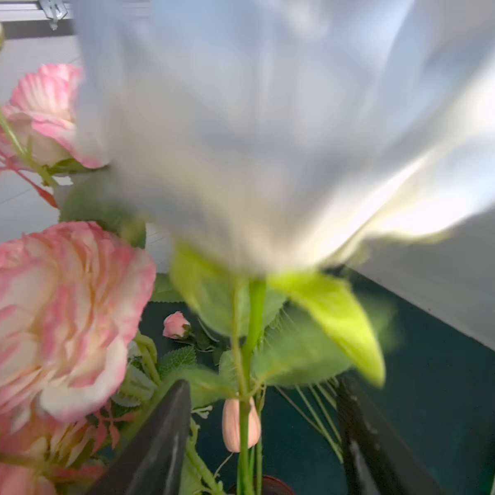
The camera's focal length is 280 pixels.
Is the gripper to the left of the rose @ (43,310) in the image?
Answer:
Nope
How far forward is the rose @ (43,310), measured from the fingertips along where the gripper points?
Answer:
Close to 0.015 m.
